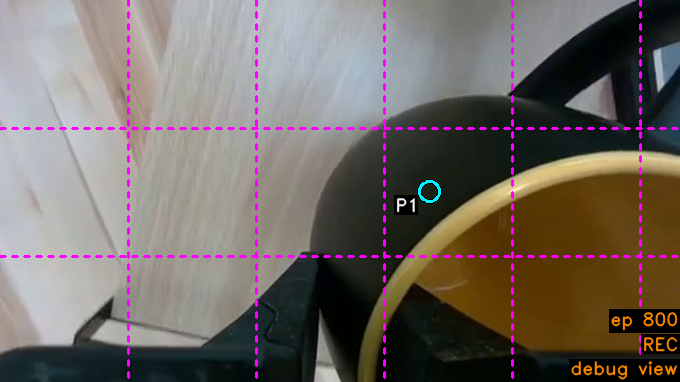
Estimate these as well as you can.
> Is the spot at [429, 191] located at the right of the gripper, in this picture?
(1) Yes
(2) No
(1) Yes
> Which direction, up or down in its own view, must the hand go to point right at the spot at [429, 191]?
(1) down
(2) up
(2) up
